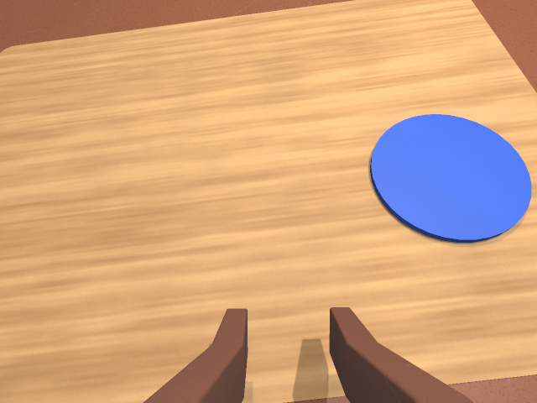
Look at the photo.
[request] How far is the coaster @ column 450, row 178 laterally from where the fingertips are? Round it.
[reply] right: 0.10 metres
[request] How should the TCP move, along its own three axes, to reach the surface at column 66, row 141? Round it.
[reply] left: 0.15 metres, then up: 0.08 metres, then forward: 0.11 metres
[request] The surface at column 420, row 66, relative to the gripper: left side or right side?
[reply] right
